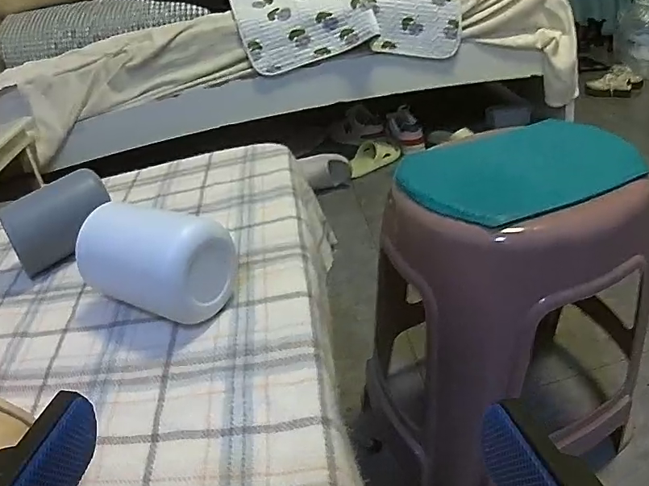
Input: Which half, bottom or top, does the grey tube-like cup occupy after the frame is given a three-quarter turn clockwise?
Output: bottom
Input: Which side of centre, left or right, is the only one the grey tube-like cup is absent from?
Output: right
